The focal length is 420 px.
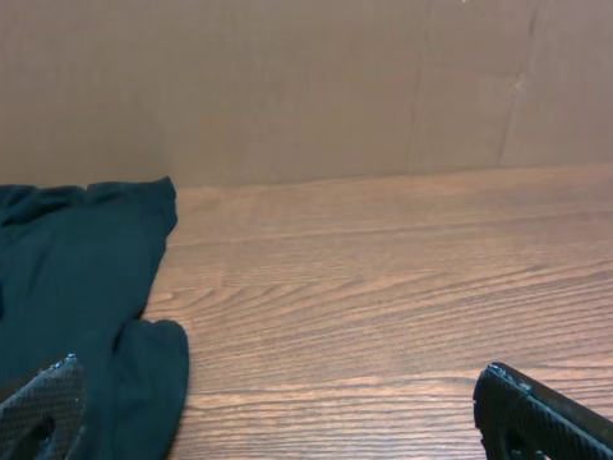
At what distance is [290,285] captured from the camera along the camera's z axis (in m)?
0.403

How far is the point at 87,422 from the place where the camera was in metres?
0.245

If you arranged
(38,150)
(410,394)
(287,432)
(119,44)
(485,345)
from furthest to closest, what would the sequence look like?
(38,150), (119,44), (485,345), (410,394), (287,432)

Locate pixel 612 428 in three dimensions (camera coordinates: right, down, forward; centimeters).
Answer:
(4.8, 3.1, 6.7)

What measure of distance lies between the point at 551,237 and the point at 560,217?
0.058 meters

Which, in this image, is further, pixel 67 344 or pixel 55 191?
pixel 55 191

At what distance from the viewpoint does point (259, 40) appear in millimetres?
508

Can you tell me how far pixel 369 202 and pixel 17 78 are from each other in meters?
0.472

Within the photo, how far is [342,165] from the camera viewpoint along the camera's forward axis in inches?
24.29

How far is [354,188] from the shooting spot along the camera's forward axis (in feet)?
1.953

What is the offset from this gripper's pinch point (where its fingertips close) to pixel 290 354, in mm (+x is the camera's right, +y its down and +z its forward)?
(-6, 64, 230)

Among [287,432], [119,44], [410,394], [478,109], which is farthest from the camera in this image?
[478,109]

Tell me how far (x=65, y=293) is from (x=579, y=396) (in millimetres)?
407

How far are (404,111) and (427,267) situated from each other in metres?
0.258

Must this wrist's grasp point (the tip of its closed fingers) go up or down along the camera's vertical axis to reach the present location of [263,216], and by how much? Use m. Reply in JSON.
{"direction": "up", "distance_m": 0.051}

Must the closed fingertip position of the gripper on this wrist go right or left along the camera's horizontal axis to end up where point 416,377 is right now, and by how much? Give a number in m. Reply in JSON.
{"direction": "right", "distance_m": 0.087}

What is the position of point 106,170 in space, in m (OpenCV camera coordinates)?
(-0.283, -0.084, 0.571)

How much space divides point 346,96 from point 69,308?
41.9cm

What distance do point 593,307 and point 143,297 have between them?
0.401m

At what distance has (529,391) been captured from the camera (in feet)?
0.260

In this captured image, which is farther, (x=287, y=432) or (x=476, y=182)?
(x=476, y=182)

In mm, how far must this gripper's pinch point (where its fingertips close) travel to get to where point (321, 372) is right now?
228

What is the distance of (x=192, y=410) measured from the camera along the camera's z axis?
28.1 centimetres

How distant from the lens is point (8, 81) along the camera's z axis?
49.1cm

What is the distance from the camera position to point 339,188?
0.596 meters

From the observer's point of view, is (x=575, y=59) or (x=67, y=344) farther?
(x=575, y=59)

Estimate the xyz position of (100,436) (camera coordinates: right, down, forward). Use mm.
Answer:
(-125, 125, 242)
